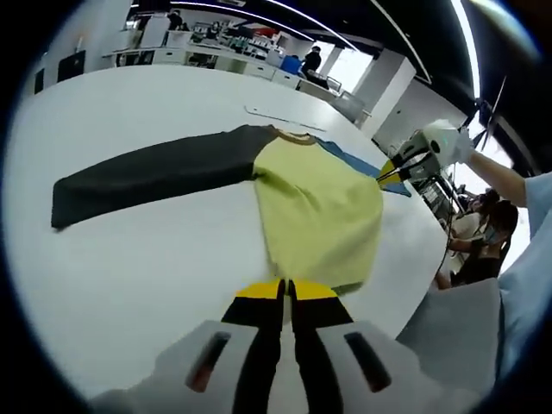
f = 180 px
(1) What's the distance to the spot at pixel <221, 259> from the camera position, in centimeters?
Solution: ~16.9 centimeters
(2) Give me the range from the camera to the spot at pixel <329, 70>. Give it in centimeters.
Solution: ~497.3 centimeters
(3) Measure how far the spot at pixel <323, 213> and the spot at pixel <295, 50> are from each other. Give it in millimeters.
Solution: ~7103 millimeters
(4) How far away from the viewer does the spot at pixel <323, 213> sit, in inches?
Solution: ~10.0 inches
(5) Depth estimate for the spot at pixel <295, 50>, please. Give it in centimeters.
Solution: ~483.7 centimeters
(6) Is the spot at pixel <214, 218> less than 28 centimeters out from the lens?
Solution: yep
